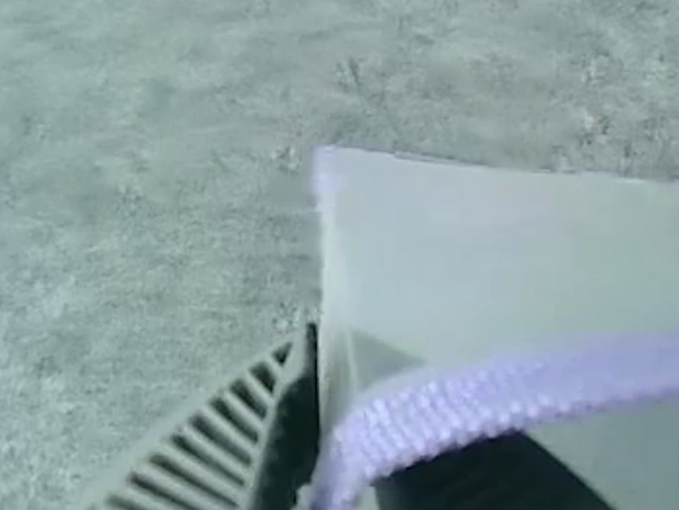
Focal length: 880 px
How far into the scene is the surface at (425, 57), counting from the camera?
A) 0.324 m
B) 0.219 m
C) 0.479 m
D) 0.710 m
A
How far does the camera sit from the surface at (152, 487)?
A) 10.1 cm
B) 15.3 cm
A
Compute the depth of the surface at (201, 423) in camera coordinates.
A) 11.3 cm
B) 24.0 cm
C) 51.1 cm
A
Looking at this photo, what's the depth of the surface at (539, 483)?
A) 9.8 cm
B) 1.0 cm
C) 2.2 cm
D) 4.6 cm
A
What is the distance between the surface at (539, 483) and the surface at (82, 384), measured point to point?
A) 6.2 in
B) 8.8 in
B
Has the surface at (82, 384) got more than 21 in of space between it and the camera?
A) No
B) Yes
A
